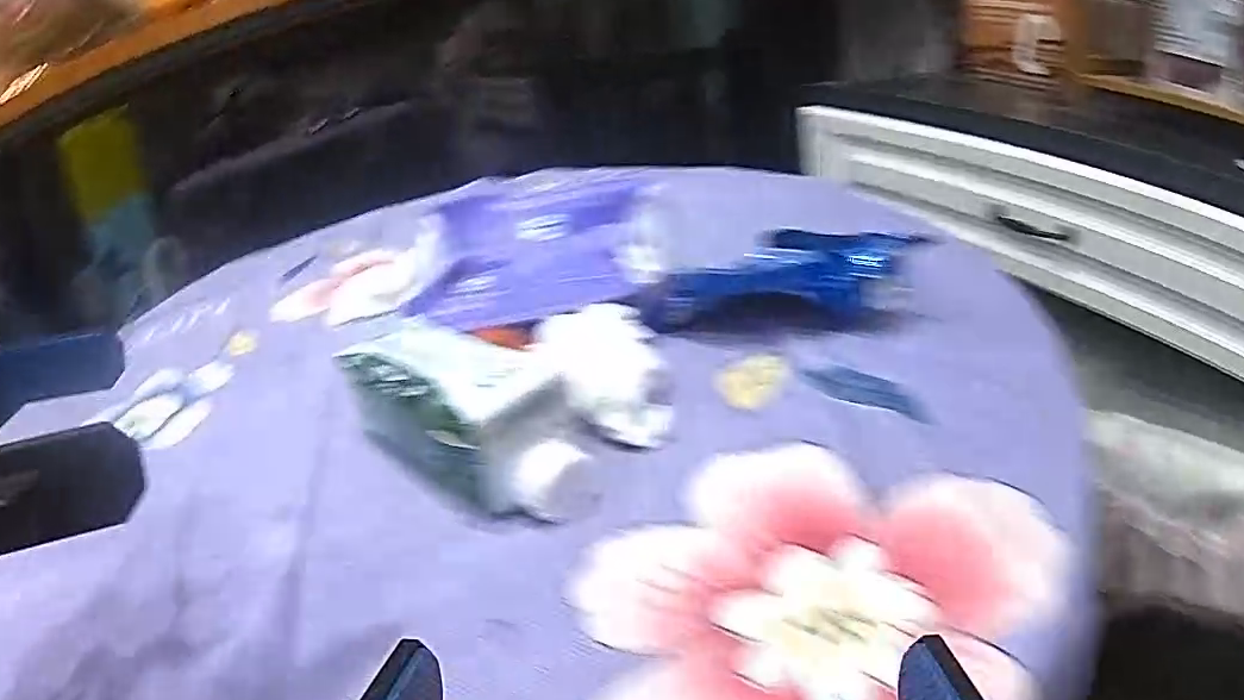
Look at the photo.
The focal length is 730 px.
Give your best guess for how wide the white lid at pixel (x=551, y=477) is. 3.0 centimeters
depth from camera for the white lid at pixel (x=551, y=477) 25.2 centimeters
